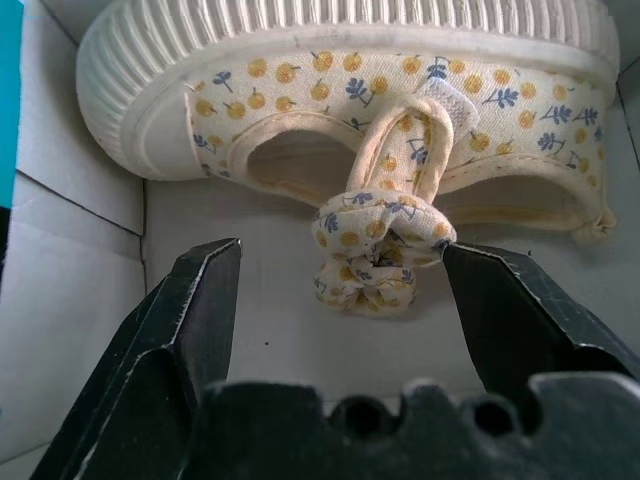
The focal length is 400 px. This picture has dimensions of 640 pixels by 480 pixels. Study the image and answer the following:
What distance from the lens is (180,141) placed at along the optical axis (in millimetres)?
122

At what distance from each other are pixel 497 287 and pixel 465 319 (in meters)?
0.017

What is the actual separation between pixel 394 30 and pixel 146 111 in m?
0.074

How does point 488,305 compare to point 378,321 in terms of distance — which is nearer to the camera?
point 488,305

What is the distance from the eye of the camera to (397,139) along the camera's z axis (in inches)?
4.05

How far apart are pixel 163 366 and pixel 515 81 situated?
115 millimetres

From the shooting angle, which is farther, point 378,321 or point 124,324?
point 378,321

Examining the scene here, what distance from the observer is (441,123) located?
0.105 metres

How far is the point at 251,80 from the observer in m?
0.110

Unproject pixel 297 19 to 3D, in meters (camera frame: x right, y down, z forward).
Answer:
(-0.005, -0.059, 0.105)

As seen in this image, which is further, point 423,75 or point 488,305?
point 423,75

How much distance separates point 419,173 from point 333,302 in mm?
49

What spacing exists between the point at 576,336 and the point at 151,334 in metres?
0.066

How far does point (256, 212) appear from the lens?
0.157m

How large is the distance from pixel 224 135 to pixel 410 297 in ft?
0.245

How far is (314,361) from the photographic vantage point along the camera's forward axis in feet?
0.457

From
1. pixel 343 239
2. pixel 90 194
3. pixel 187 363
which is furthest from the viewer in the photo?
pixel 90 194

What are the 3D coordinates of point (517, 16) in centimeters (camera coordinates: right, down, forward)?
(5.6, -6.2, 10.8)

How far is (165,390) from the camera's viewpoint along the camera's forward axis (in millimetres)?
62

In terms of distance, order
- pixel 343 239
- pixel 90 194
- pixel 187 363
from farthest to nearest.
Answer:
pixel 90 194, pixel 343 239, pixel 187 363

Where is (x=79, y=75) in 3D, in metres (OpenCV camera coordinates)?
(-0.068, -0.048, 0.113)

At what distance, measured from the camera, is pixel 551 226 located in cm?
13.5

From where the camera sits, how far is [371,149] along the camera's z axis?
10.3cm
